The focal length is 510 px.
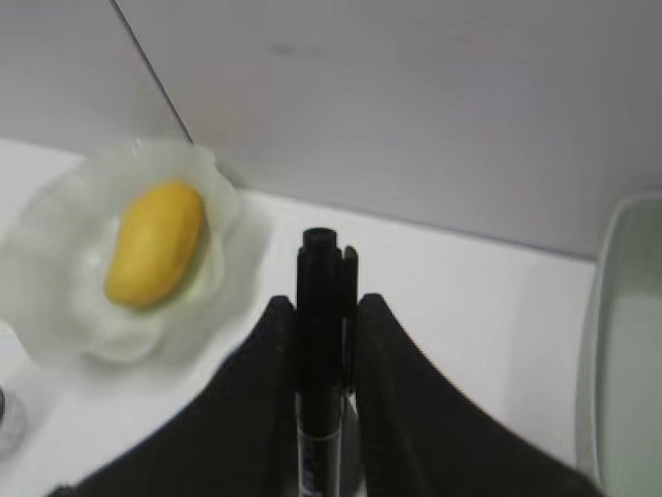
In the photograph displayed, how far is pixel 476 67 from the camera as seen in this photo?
0.289 m

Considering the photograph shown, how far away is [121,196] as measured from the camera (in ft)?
1.694

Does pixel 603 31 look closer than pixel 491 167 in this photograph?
Yes

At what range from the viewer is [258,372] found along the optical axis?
3.35 inches

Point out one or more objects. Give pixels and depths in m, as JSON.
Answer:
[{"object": "slim black plastic pen", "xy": [320, 342], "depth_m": 0.110}]

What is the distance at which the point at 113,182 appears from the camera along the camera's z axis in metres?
0.514

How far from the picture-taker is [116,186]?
0.515m

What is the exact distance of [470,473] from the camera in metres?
0.058

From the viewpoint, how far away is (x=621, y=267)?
0.370 metres

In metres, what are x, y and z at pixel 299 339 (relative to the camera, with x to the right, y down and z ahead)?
(-0.007, 0.024, 0.110)

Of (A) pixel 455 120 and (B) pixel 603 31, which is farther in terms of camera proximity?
(A) pixel 455 120

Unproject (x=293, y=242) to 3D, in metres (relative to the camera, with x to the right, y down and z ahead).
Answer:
(-0.036, 0.012, 0.462)

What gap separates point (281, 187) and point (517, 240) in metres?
0.219

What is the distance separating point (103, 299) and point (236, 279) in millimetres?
128

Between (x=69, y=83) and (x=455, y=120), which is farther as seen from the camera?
(x=69, y=83)

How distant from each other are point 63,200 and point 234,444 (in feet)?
1.646

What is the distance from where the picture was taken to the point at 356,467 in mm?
325

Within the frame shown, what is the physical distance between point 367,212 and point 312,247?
36.2 centimetres
